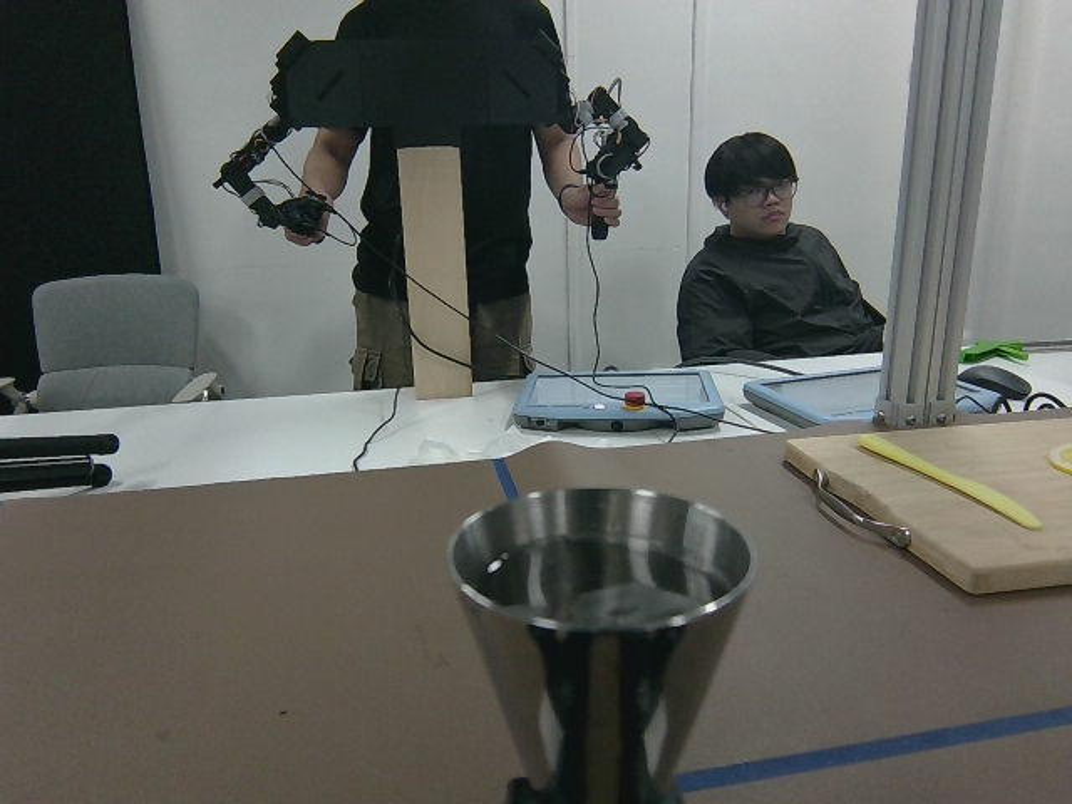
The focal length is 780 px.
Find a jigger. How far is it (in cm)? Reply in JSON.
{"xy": [600, 687], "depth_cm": 18.1}
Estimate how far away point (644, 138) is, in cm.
125.9
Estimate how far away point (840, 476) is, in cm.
57.7
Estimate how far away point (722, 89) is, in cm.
254.2
